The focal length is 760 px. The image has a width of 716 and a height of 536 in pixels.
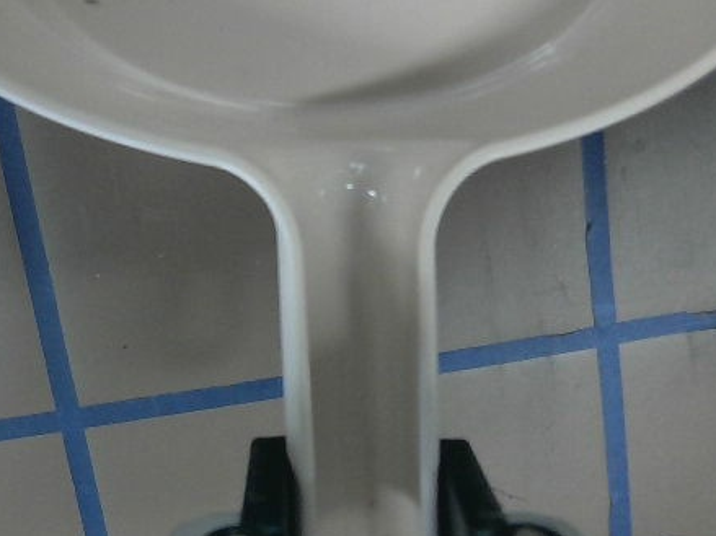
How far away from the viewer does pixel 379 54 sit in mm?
195

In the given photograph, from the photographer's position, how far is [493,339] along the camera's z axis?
0.34 meters

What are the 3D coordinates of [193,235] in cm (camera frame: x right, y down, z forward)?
(-6.9, -1.4, 31.8)

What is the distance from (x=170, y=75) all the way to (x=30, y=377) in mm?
187

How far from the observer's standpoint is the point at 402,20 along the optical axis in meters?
0.20

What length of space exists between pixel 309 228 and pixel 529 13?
90 millimetres

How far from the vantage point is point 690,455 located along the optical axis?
0.36 meters

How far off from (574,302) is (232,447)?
0.17 metres

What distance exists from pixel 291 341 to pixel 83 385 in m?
0.21

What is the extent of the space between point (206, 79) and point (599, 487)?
0.27m

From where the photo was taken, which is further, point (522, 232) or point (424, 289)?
point (522, 232)

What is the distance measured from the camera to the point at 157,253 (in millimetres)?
317

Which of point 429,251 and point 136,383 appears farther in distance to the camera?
point 136,383

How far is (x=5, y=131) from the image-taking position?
11.88 inches

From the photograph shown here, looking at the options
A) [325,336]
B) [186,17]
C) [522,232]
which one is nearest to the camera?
[325,336]

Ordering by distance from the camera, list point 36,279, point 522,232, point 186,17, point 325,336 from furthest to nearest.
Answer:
1. point 522,232
2. point 36,279
3. point 186,17
4. point 325,336

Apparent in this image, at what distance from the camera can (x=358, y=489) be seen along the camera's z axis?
5.73 inches

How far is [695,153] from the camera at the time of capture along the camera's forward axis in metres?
0.34

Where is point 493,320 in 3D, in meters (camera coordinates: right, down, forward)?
(0.060, 0.023, 0.341)

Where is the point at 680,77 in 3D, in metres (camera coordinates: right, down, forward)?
(0.060, -0.036, 0.148)

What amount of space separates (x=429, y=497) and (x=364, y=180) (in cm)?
6.2

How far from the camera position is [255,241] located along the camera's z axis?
12.67 inches

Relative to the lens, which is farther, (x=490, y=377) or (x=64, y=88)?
(x=490, y=377)
